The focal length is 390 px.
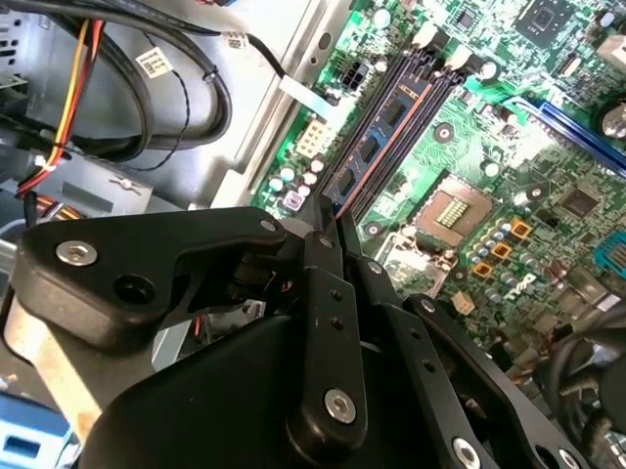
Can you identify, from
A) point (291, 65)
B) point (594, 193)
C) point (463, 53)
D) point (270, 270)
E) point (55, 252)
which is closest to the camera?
point (55, 252)

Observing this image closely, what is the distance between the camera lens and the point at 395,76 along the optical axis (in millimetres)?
206

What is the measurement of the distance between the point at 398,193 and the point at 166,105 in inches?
5.95

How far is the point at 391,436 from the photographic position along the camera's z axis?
0.228 feet

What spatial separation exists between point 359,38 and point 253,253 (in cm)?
15.1

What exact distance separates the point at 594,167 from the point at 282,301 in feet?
0.755

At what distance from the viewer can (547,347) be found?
0.277 meters

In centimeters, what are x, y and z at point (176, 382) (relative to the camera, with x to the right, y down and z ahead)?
(-2.2, 2.4, 6.2)

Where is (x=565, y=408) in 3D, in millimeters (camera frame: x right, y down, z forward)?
(150, 103, 226)

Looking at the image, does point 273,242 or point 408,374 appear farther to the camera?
point 273,242

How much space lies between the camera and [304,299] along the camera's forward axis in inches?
3.57

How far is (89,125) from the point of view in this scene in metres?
0.235

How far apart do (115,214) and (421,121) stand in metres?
0.177

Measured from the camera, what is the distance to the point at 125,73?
19.1 centimetres

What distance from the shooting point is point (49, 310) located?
0.212ft

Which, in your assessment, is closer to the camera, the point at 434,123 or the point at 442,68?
the point at 442,68

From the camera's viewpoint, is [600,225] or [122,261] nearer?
[122,261]

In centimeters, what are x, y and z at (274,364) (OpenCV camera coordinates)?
(-0.7, 2.5, 7.5)

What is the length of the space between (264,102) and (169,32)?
0.062 m

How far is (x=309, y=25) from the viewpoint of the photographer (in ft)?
0.695

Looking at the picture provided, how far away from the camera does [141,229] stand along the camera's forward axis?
8.3 cm

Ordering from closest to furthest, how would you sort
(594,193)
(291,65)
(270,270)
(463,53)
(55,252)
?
(55,252)
(270,270)
(463,53)
(291,65)
(594,193)

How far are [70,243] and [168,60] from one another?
18.0 centimetres
